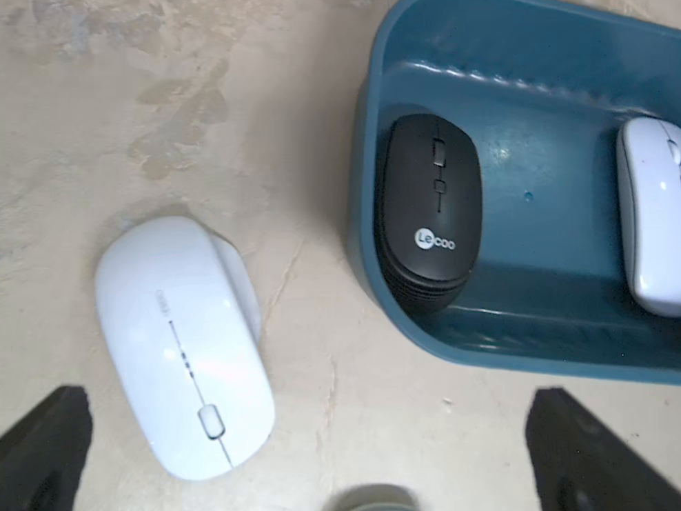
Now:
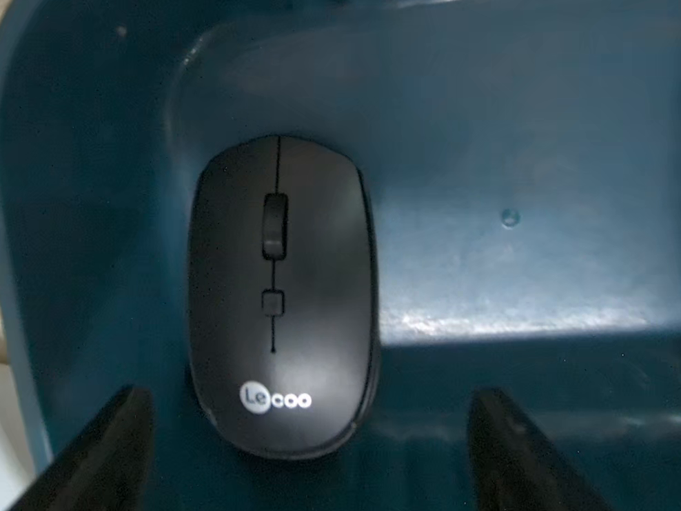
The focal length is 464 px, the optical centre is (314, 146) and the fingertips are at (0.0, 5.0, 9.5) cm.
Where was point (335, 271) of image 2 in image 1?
[466, 185]
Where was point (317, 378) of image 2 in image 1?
[457, 235]
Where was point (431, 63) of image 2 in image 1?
[500, 109]
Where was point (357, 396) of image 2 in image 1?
[471, 259]
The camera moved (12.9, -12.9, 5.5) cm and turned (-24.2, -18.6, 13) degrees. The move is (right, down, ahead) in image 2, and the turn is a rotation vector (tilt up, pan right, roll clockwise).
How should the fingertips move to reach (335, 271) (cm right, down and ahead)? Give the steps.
Match in image 1: (466, 185)
Lens distortion: small
Without the rotation = (466, 185) rotated by (24.2, 18.6, -13) degrees = (664, -98)
Parallax in y = -98 - 271 = -369 px
Pixels from centre = -98 - 146 = -244 px
Depth = (focal length * move down - pixels from centre * move ahead) / parallax = (464 * (-12.9) - (-244) * 5.5) / (-369) = (-5985.6 - (-1342)) / (-369) = -4643.6 / (-369) = 12.6 cm
Right of the camera ~ 0.6 cm
Down from the camera ~ 3.2 cm
From the fingertips = (right, down, depth) - fingertips = (0.6, 3.2, 12.6) - (0.0, 5.0, 9.5) = (0.6, -1.8, 3.1) cm
Between the fingers? no
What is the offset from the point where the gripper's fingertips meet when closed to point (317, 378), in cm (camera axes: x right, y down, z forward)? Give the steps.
Match in image 1: (457, 235)
Lens distortion: small
Without the rotation = (457, 235) rotated by (24.2, 18.6, -13) degrees = (652, -29)
Parallax in y = -29 - 378 = -407 px
Pixels from centre = -29 - 146 = -175 px
Depth = (focal length * move down - pixels from centre * move ahead) / parallax = (464 * (-12.9) - (-175) * 5.5) / (-407) = (-5985.6 - (-962.5)) / (-407) = -5023.1 / (-407) = 12.3 cm
Right of the camera ~ 0.1 cm
Down from the camera ~ 5.8 cm
From the fingertips = (right, down, depth) - fingertips = (0.1, 5.8, 12.3) - (0.0, 5.0, 9.5) = (0.1, 0.8, 2.8) cm
Between the fingers? no
